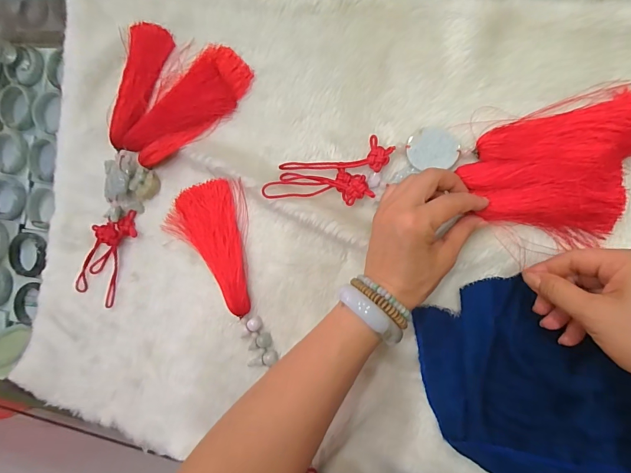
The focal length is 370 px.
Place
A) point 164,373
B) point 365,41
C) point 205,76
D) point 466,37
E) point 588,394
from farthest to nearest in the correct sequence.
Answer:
point 164,373
point 205,76
point 365,41
point 466,37
point 588,394

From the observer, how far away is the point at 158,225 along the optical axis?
0.453 metres

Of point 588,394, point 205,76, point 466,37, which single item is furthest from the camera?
point 205,76

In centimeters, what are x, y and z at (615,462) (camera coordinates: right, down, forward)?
(26.0, 19.6, 29.6)

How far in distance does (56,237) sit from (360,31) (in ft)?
1.447

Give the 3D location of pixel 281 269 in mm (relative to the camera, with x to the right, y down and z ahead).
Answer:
(-35, 36, 406)

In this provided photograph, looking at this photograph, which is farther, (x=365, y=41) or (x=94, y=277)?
(x=94, y=277)

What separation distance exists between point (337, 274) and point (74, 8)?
0.471m

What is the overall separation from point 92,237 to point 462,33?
47.2 centimetres

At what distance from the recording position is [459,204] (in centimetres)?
29.5

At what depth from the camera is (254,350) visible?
1.358ft

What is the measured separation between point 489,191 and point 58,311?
52.3 cm

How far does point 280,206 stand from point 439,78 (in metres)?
0.202

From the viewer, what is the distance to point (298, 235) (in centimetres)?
39.9

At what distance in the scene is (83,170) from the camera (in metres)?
0.472

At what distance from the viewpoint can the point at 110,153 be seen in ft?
1.527

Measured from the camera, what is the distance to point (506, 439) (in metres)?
0.330

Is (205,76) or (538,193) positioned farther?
(205,76)

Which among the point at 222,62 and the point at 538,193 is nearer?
the point at 538,193

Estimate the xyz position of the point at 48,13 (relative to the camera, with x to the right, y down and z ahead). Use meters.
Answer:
(-0.448, -0.379, 0.674)

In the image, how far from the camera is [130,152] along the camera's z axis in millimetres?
457

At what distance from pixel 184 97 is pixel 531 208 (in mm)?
366

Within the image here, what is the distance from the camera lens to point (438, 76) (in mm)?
350
